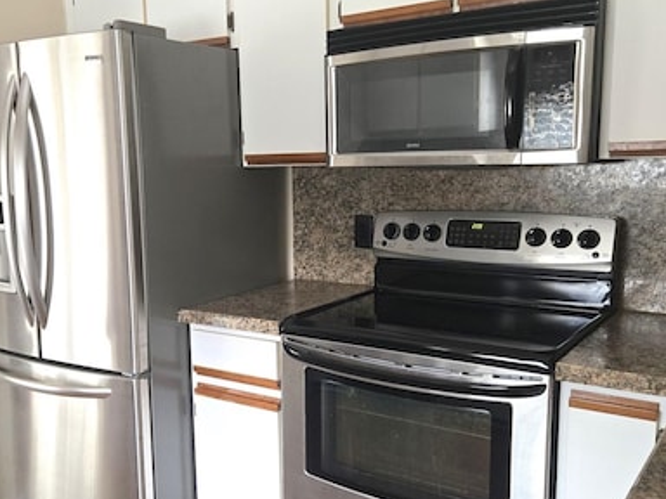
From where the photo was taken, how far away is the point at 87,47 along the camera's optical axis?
2.16 metres

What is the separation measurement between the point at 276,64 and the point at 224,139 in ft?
0.98

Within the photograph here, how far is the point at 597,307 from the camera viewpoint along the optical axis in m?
2.17

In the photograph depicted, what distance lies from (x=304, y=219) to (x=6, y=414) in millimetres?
1288

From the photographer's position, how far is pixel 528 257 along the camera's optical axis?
227 cm

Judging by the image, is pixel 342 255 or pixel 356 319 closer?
pixel 356 319

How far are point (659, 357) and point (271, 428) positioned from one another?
3.60 ft

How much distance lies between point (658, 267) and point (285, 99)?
1.22 m

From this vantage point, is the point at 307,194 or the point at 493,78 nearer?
the point at 493,78

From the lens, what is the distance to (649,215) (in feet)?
7.16

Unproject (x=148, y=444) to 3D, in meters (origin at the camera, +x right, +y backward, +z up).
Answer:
(-0.58, -2.30, -0.61)

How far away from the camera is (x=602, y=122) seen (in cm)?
194

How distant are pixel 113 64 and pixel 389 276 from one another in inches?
43.9

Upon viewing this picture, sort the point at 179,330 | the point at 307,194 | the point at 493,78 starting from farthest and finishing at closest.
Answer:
the point at 307,194, the point at 179,330, the point at 493,78

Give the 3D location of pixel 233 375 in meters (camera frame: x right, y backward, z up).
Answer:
(-0.31, -2.31, -0.39)

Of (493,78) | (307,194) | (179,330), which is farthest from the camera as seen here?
(307,194)

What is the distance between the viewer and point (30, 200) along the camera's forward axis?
232 centimetres

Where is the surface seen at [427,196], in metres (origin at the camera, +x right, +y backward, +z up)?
(0.31, -2.54, 0.18)

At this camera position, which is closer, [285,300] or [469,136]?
[469,136]

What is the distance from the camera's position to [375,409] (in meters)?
2.01

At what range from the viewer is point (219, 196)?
2.49 metres

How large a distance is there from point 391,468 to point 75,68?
1463 mm

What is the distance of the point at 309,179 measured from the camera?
279cm
